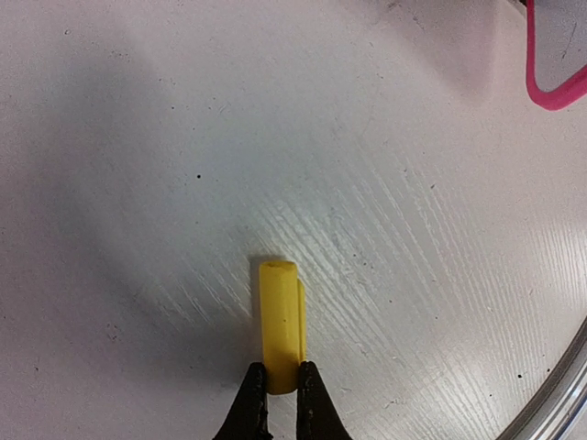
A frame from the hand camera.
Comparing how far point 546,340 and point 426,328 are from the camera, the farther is point 546,340.
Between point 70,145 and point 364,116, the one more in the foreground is point 70,145.
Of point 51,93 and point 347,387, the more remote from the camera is point 347,387.
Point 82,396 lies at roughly 8 centimetres from the camera.
